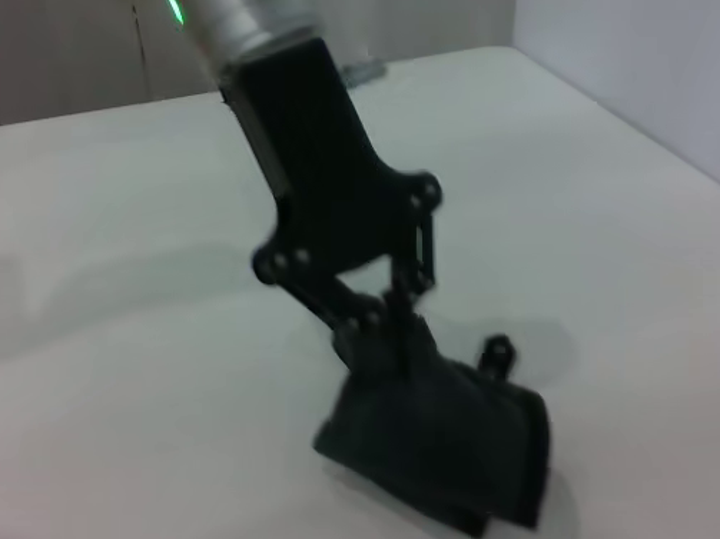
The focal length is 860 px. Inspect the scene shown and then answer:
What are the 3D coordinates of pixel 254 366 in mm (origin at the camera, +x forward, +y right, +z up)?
(477, -59, -54)

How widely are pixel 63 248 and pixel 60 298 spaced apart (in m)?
0.057

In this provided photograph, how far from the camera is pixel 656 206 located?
60.2 cm

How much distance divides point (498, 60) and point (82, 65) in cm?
147.0

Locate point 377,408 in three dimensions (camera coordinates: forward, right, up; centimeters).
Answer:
(36.4, 0.7, -5.8)

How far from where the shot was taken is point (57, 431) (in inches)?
17.25

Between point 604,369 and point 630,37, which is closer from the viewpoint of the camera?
point 604,369

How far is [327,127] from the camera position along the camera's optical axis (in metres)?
0.333

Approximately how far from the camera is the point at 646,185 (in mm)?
625

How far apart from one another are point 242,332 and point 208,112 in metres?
0.304

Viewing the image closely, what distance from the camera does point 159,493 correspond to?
40.5 cm

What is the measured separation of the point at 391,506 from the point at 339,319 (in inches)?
4.03

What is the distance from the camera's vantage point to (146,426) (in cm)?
44.0

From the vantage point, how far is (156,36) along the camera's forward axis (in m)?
2.035

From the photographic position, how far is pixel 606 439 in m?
0.431

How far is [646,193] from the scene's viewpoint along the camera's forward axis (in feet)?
2.022

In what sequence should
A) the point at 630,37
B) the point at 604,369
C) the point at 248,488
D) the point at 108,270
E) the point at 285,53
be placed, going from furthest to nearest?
the point at 630,37 → the point at 108,270 → the point at 604,369 → the point at 248,488 → the point at 285,53

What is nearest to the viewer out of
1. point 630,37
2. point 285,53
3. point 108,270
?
point 285,53

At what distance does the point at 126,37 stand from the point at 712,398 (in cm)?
182.9

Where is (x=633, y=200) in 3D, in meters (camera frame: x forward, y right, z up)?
(0.610, 0.189, 0.048)

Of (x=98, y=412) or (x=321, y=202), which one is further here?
(x=98, y=412)

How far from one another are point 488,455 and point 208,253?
0.276m

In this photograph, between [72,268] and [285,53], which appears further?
[72,268]
